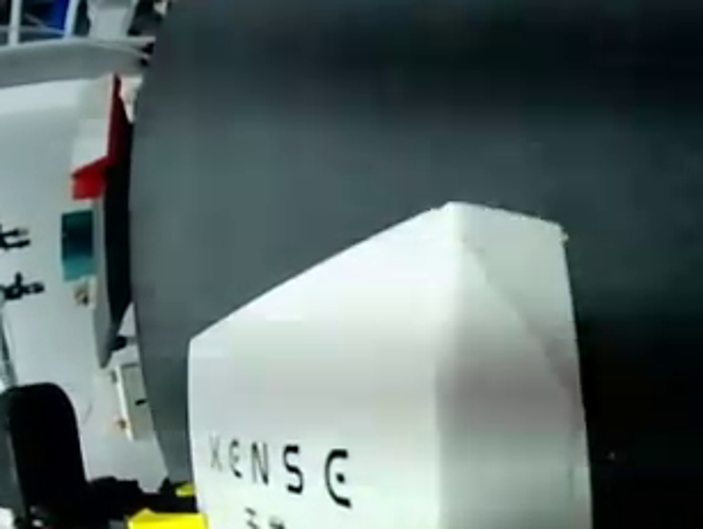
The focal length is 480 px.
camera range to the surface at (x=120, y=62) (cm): 309.1
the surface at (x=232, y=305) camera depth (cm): 31.9
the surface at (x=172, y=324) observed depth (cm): 49.1
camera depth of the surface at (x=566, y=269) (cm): 11.4
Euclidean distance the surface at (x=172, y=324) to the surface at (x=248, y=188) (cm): 25.8
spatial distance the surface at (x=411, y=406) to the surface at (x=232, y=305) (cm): 24.9
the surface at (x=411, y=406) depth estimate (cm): 8.9
